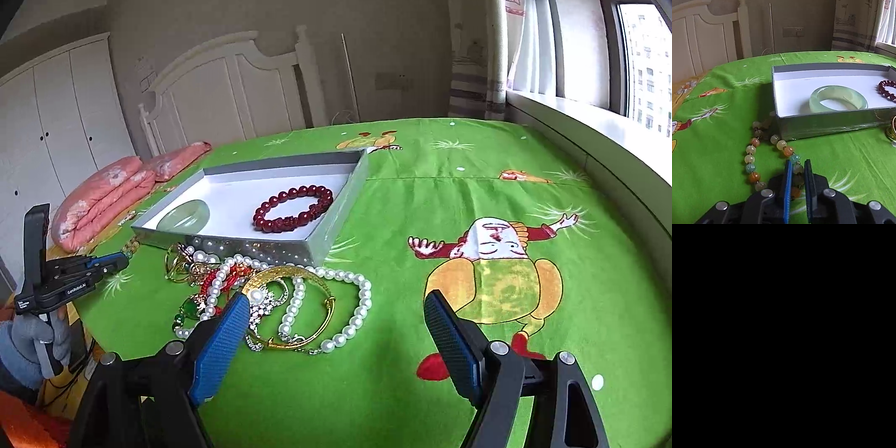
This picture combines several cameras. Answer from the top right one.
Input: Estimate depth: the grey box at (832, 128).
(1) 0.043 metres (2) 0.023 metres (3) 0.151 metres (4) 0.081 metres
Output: 3
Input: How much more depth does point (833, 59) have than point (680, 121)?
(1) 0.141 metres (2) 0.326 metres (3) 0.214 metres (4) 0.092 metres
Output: 3
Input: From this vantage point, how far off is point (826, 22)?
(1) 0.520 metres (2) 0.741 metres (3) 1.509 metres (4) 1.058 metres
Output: 4
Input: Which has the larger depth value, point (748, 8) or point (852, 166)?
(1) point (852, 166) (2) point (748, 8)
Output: 2
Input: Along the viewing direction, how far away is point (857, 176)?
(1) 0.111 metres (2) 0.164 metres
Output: 1
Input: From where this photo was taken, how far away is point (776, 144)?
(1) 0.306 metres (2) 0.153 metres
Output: 2
